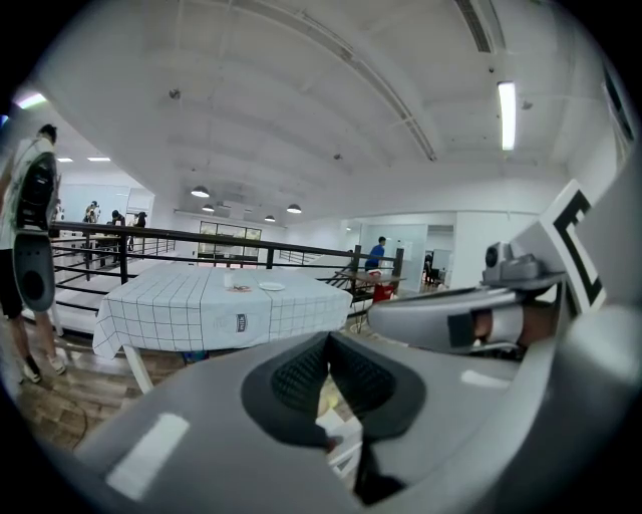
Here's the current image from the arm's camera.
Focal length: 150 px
Input: Depth-wise, the surface at (448, 155) or the surface at (334, 395): which comes first?
a. the surface at (448, 155)
b. the surface at (334, 395)
Output: b.
Input: distance from camera to the surface at (436, 153)?
a. 3.96 m
b. 2.39 m
Output: b.
Input: camera to the surface at (368, 156) longer than camera to the surface at (289, 221)?
a. No
b. Yes
Output: a.
